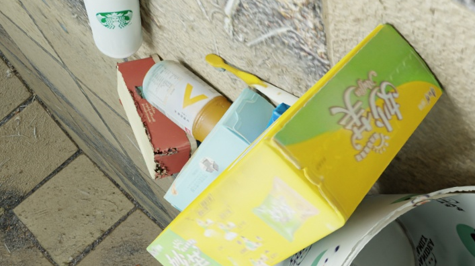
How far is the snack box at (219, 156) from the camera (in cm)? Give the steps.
Edge pixels: (263, 97), (176, 208)
Real size across the line of sight ≈ 16.9 cm
Size in pixels = sqrt((263 - 176)^2 + (208 - 97)^2) = 141 px
Focal length ≈ 620 px
Distance = focal length * real size / size in pixels = 620 * 16.9 / 141 = 74.3 cm
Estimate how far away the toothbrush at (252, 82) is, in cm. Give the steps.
Edge pixels: (205, 58), (293, 104)
Real size across the line of sight ≈ 10.9 cm
Size in pixels = sqrt((293 - 205)^2 + (104 - 58)^2) = 99 px
Distance = focal length * real size / size in pixels = 620 * 10.9 / 99 = 68.3 cm
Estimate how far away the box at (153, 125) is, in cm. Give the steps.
Edge pixels: (133, 60), (178, 172)
Real size across the line of sight ≈ 17.8 cm
Size in pixels = sqrt((178 - 133)^2 + (172 - 60)^2) = 121 px
Distance = focal length * real size / size in pixels = 620 * 17.8 / 121 = 91.2 cm
